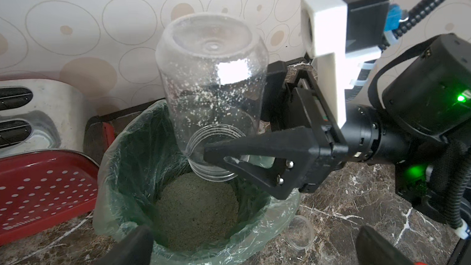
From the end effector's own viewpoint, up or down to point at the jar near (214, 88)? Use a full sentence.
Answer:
To line up on the jar near (214, 88), the camera view shows the gripper should go up.
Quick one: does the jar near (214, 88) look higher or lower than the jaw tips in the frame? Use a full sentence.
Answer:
The jar near (214, 88) is higher in the frame.
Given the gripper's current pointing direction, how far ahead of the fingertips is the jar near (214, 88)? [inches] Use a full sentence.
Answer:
Looking down the gripper's axis, the fingertips are behind the jar near (214, 88) by 2.0 in.
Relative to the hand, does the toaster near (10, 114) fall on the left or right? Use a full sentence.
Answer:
From the hand's current position, the toaster near (10, 114) is to the left.
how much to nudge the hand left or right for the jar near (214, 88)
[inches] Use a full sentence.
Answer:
The lateral move that lines the hand up with the jar near (214, 88) is 0.9 in left.
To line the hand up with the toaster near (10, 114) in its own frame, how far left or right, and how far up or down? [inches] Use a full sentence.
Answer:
To line the gripper up with the toaster near (10, 114) in its own frame, it should move 13.5 in left and 1.4 in down.
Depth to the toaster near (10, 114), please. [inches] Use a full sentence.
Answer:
Seen from the camera, the toaster near (10, 114) lies at a depth of 11.3 in.
